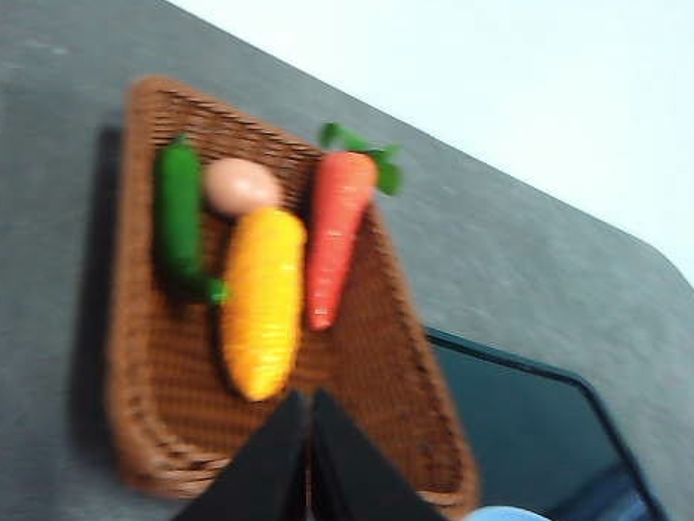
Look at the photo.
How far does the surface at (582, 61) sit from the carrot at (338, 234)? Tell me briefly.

About 592 millimeters apart.

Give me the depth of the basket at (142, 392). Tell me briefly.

Close to 262 millimeters.

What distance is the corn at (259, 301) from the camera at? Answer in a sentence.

That's 366 millimeters.

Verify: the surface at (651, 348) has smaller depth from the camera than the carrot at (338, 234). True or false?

false

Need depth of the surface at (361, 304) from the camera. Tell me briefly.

448 millimeters.

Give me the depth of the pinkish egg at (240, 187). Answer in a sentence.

The depth is 444 millimeters.

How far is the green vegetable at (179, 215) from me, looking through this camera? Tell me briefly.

Close to 398 millimeters.

